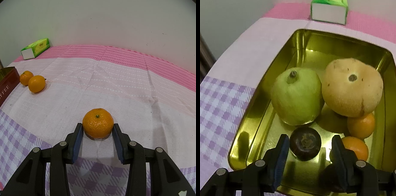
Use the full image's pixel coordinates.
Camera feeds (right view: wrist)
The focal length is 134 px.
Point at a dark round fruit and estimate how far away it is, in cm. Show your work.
Location: (306, 143)
Edge pixels: (305, 126), (305, 161)
Span in pixels = 161 - 126 = 35 px
True span ≈ 4.0 cm
Depth = focal length · true span / span in pixels = 134 · 4.0 / 35 = 15.3 cm
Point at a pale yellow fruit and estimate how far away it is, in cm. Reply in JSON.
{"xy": [352, 90], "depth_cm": 11.7}
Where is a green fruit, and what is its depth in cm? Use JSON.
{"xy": [297, 96], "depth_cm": 13.2}
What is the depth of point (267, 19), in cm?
32.8
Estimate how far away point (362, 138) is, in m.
0.150
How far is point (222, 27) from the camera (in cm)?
55.0
